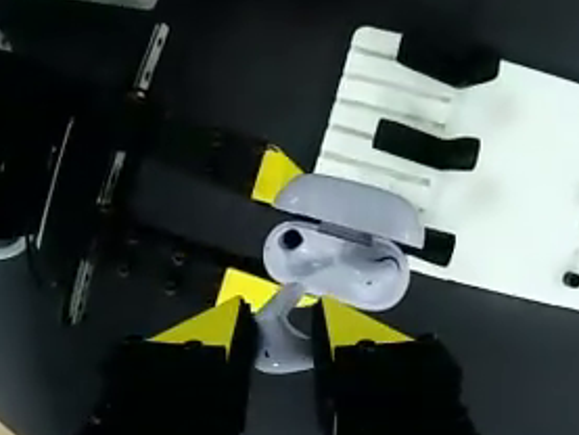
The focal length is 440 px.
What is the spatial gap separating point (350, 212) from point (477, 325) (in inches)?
8.07

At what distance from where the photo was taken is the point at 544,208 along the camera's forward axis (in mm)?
268

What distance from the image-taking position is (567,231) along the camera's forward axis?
0.866 ft

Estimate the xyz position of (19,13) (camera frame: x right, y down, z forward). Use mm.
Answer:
(-299, -209, 380)

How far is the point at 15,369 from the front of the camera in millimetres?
369

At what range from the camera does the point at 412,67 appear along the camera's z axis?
0.877 ft

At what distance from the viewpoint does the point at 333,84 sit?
1.012 ft

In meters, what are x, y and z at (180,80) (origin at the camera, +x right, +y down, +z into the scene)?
(-0.088, -0.107, 0.334)

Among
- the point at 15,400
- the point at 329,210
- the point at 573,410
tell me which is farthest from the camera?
the point at 15,400

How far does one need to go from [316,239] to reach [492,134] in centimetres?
19.6

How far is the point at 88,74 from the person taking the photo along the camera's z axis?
1.162 feet

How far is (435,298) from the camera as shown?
0.955 feet

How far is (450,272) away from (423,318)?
0.124 ft

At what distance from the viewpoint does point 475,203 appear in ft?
0.91

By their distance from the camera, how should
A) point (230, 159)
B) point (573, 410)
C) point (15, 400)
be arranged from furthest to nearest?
point (15, 400) → point (573, 410) → point (230, 159)

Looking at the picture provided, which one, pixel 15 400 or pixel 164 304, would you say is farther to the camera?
pixel 15 400

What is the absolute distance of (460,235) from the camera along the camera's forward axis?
281mm

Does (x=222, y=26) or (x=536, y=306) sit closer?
(x=536, y=306)

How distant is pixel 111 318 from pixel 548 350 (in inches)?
13.31

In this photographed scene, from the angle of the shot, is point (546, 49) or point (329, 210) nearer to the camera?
point (329, 210)

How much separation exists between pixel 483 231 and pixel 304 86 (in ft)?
0.54

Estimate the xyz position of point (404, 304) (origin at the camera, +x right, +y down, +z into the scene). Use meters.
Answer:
(0.078, 0.062, 0.296)

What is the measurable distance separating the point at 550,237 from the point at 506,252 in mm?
34
